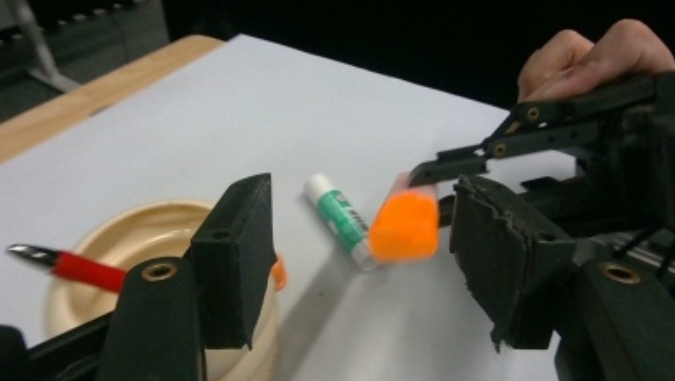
pixel (266, 0) z-depth (centimeters): 121.1
pixel (303, 165) distance from viewpoint (centimeters): 38.8
pixel (551, 170) depth (centimeters): 42.2
